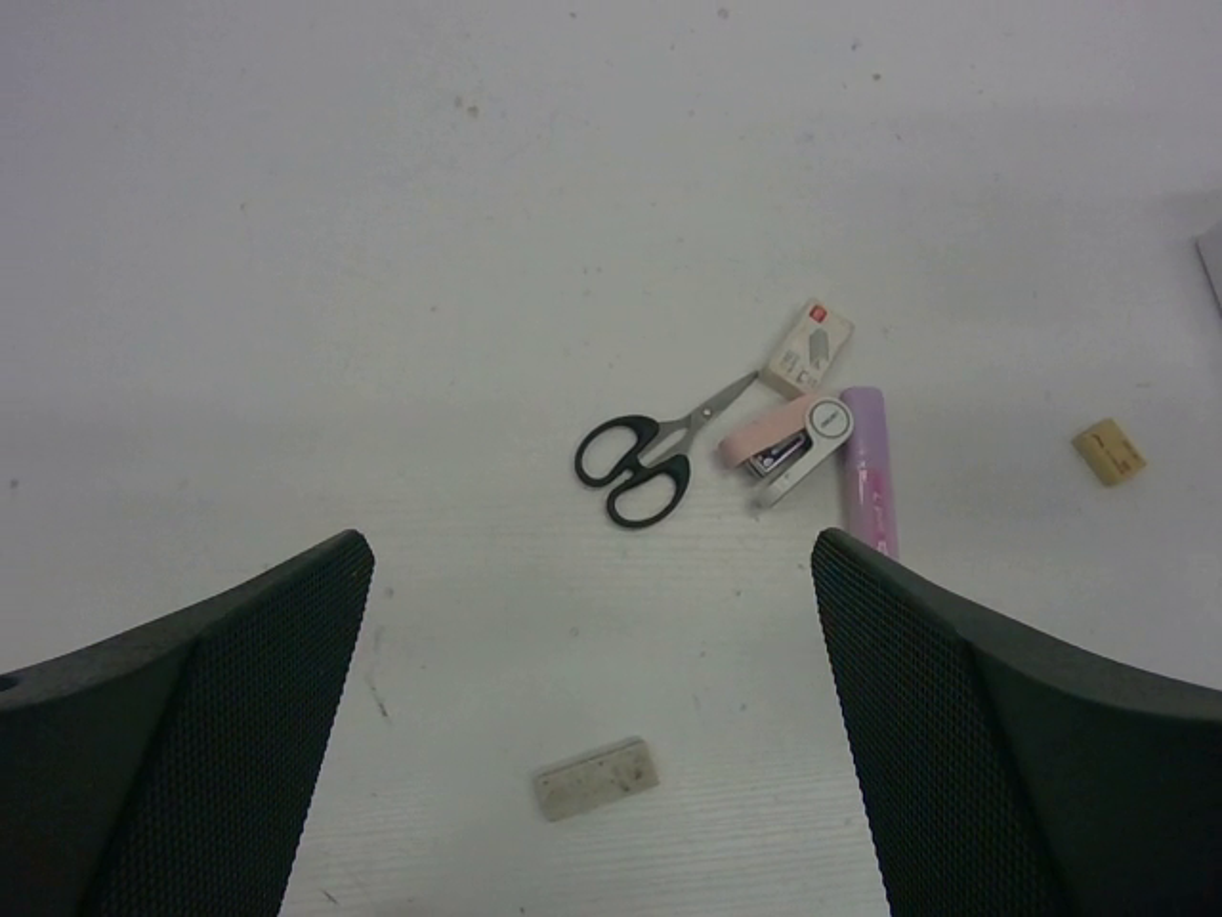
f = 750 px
Check whether the width of the tan eraser @ (1104, 447) is under 0.015 m.
1) Yes
2) No
Answer:
2
How far off is the grey eraser @ (587, 782) from the scissors @ (652, 430)?
1) 0.301 m
2) 0.176 m
Answer:
2
How much distance separates the camera from the scissors?
1) 0.186 m
2) 0.843 m
3) 0.396 m
4) 0.088 m
Answer:
3
Work out whether the grey eraser @ (587, 782) or the tan eraser @ (1104, 447) is the more distant one.
1) the tan eraser
2) the grey eraser
Answer:
1
